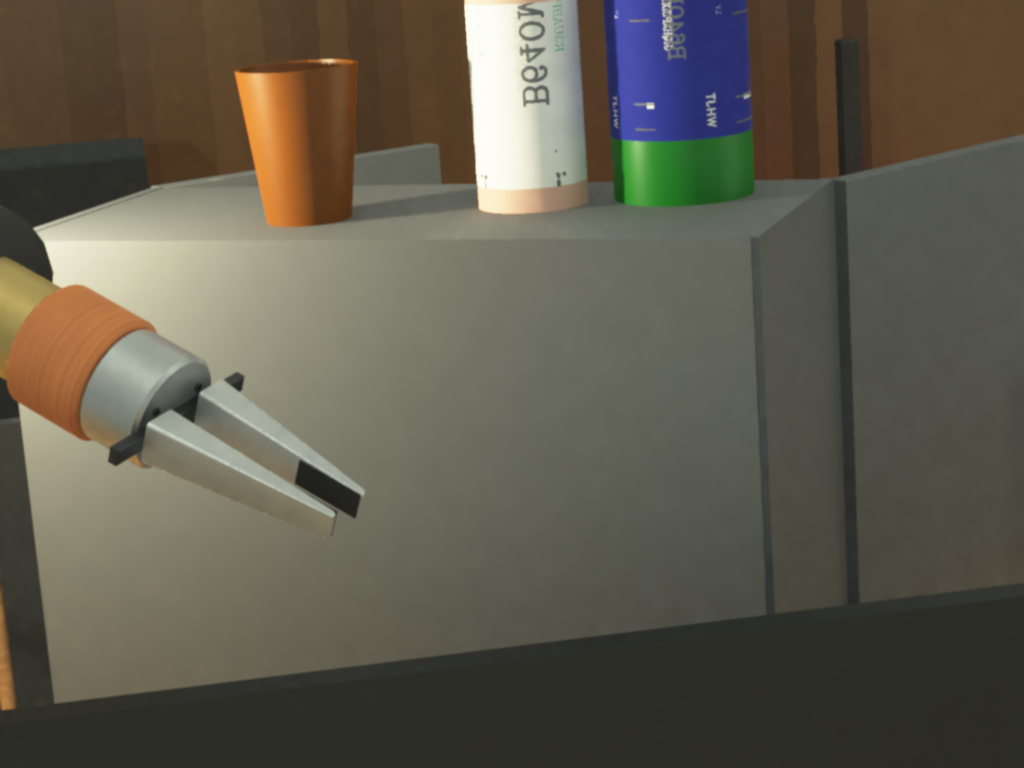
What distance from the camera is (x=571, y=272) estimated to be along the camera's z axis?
1.31m

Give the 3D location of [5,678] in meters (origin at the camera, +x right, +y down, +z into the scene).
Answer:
(-0.366, 0.213, 1.656)

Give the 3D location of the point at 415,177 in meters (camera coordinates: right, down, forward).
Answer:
(-0.074, -0.158, 1.752)

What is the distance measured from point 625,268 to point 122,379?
303 millimetres

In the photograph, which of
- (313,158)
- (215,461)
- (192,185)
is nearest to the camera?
(215,461)

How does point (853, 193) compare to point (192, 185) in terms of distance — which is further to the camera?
point (192, 185)

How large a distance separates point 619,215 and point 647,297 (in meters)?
0.09

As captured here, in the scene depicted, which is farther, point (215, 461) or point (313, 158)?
point (313, 158)

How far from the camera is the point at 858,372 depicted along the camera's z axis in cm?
148.8

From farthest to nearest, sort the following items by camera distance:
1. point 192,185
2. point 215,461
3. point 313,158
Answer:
point 192,185 > point 313,158 > point 215,461

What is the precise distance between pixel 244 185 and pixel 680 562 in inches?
19.95

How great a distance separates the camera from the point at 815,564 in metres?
1.43

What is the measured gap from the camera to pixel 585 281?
1314 millimetres

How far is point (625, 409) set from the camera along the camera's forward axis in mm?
1325

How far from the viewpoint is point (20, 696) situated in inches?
85.62

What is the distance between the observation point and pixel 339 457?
1.40 m

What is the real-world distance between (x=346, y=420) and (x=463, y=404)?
7.8 cm

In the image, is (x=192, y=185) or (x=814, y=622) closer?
(x=814, y=622)

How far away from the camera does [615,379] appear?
132.2 centimetres

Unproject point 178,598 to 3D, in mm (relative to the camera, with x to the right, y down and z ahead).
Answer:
(-212, 136, 1458)

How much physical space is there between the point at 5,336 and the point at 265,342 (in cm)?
22.7

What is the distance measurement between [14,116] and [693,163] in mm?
2733

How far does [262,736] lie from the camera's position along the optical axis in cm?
112.7
